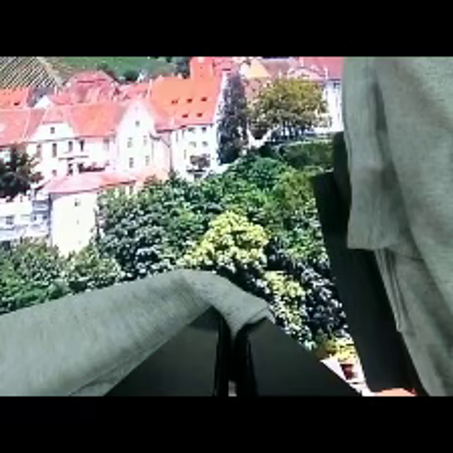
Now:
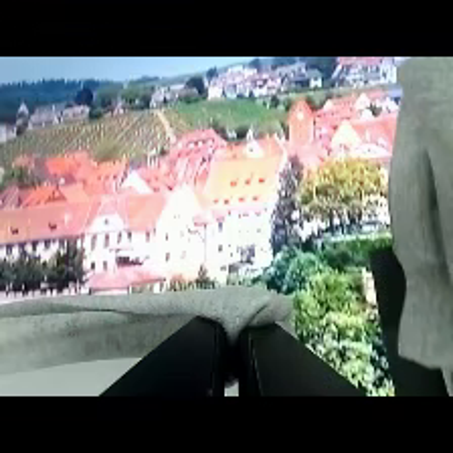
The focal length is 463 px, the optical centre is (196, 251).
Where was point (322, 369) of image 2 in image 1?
on the gripper
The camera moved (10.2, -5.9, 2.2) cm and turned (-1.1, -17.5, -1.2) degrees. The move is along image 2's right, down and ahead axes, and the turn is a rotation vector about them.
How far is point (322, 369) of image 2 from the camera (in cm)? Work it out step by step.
Match in image 1: it moves with the camera, so can't triangulate
Depth by eye ≈ 11.6 cm
